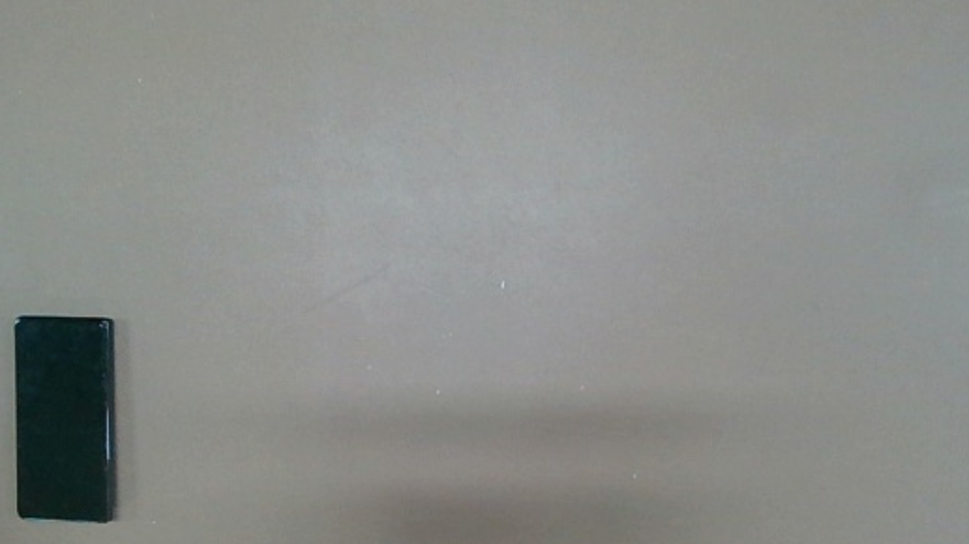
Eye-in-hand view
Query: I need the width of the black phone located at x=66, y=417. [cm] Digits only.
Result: 7.6
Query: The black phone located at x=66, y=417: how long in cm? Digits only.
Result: 15.5
